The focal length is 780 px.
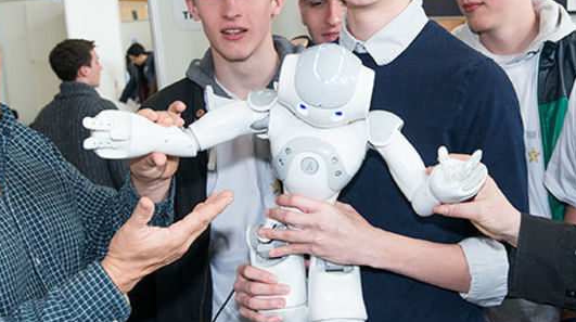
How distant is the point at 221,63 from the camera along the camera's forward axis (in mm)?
2031

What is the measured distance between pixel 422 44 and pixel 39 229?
0.87 m

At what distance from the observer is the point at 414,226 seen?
1.56 meters

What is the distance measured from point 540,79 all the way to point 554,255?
0.93 metres

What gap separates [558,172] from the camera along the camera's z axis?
84.7 inches

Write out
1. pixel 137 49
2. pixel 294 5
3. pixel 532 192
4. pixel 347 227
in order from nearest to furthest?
pixel 347 227 → pixel 532 192 → pixel 294 5 → pixel 137 49

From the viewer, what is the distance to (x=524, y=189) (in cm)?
155

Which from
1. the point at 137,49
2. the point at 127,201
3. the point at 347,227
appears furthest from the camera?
the point at 137,49

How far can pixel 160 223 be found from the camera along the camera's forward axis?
1.75 metres

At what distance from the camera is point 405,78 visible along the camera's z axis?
1.53 m

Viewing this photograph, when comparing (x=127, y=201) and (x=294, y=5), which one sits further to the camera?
(x=294, y=5)

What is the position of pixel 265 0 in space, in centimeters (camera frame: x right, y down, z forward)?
(-6, -41, 202)

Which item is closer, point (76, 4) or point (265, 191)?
point (265, 191)

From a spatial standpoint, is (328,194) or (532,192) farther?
(532,192)

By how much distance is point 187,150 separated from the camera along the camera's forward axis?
1.60 meters

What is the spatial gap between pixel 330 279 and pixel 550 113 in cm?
113

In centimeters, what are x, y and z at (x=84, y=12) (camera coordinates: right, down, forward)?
(-209, -154, 847)

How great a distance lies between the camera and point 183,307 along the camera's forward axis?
1918mm

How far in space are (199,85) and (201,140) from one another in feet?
1.54

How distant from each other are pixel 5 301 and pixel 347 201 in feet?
2.21

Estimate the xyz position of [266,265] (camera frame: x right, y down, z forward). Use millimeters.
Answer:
(-41, 209, 1593)

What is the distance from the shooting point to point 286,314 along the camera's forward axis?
5.15 feet

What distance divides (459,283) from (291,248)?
1.08 feet
